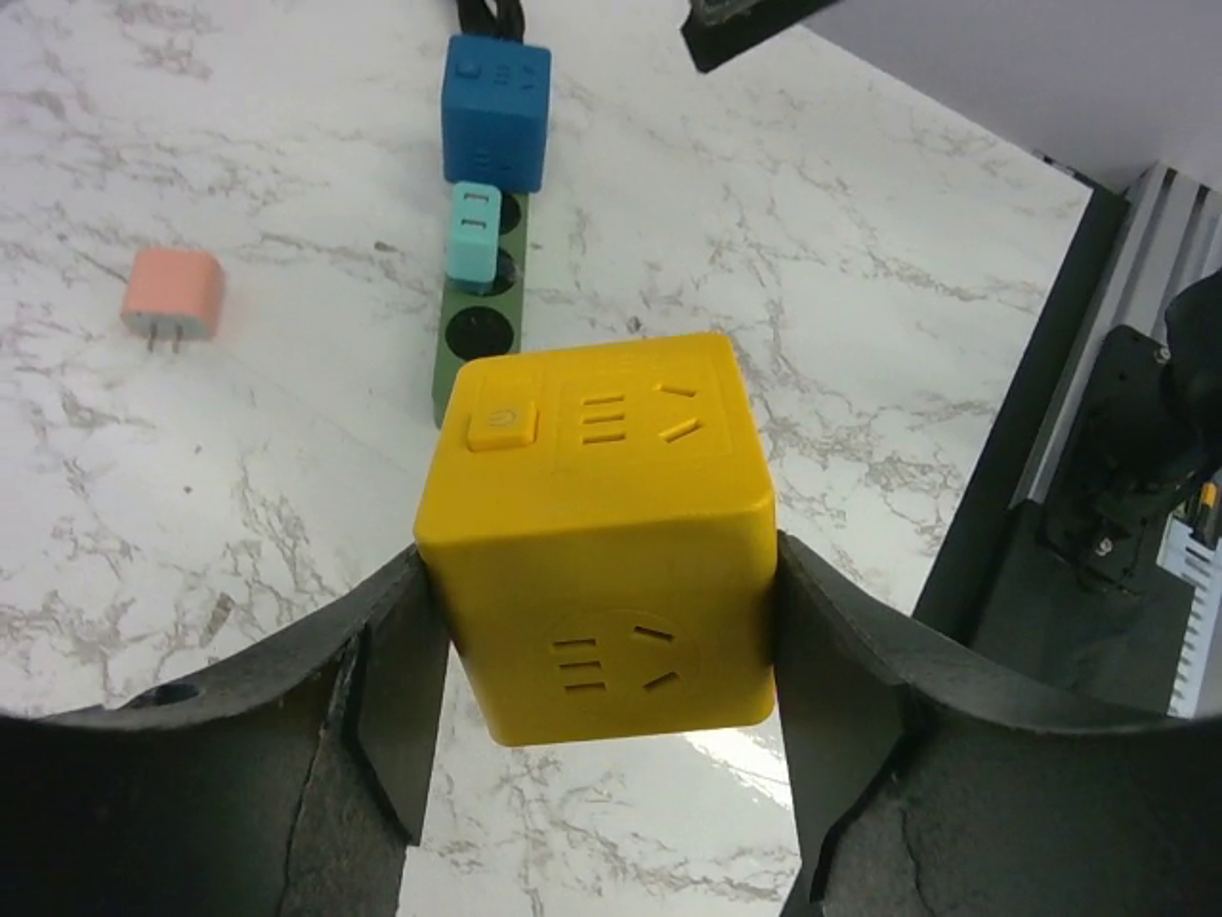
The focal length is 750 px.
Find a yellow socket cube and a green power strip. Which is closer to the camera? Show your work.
Yellow socket cube: pixel (596, 524), depth ≈ 11.8 cm
Green power strip: pixel (482, 323), depth ≈ 41.7 cm
Comparison: 11.8 < 41.7
Answer: yellow socket cube
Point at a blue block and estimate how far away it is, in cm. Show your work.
Location: (499, 81)
Edges: (442, 110), (547, 117)
Apparent size = √((547 − 442)² + (117 − 110)²) = 105 px
Real size ≈ 5.7 cm
Distance = focal length × real size / apparent size = 750 × 5.7 / 105 = 40.7 cm
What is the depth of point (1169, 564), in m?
0.459
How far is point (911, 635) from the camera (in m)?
0.094
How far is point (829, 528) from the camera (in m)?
0.433
